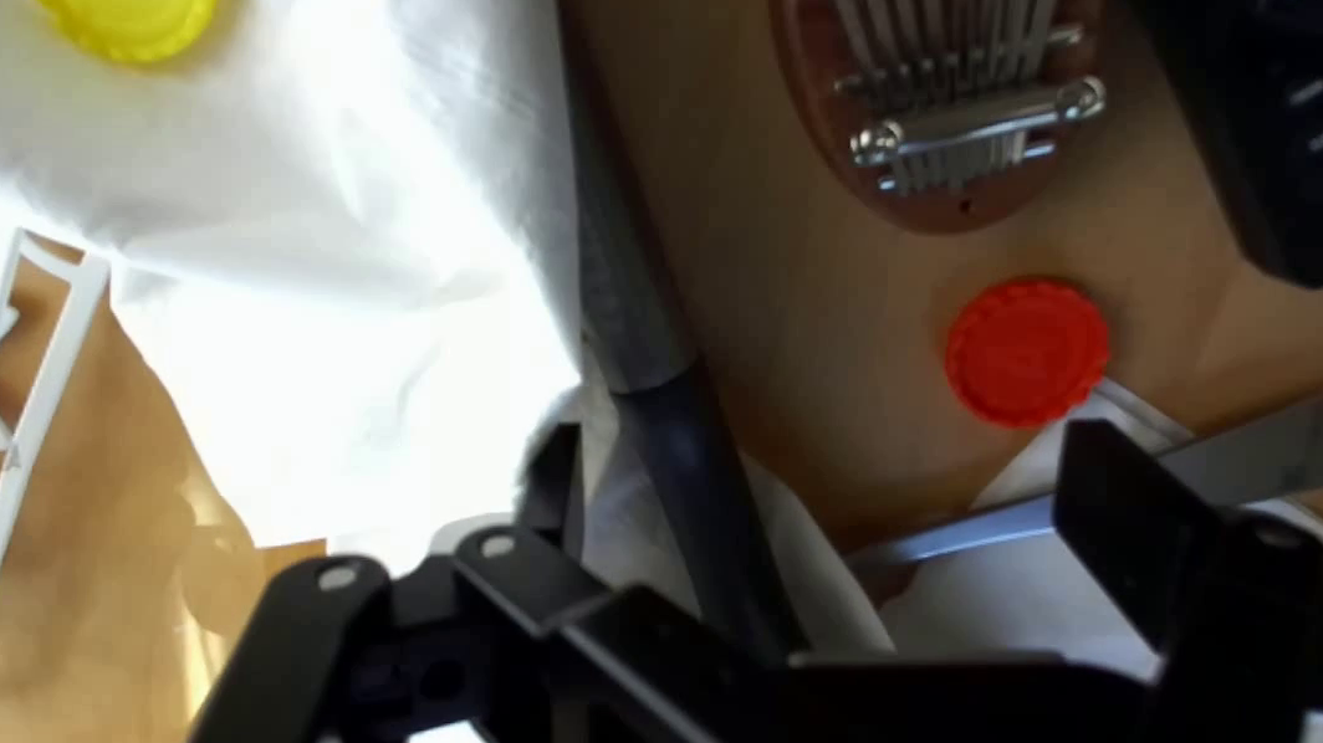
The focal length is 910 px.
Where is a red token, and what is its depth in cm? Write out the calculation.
Pixel: (1025, 353)
Endpoints: (968, 410), (1084, 294)
Size in pixels = sqrt((1084 - 968)^2 + (410 - 294)^2) = 164 px
Physical size: about 3.2 cm
Depth = focal length * physical size / size in pixels = 910 * 3.2 / 164 = 17.8 cm
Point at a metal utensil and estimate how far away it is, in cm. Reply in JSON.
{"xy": [1307, 441], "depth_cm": 19.4}
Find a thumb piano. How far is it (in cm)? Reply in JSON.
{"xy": [948, 76], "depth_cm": 14.9}
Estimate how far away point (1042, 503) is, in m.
0.198
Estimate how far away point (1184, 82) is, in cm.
15.3
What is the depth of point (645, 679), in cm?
8.5
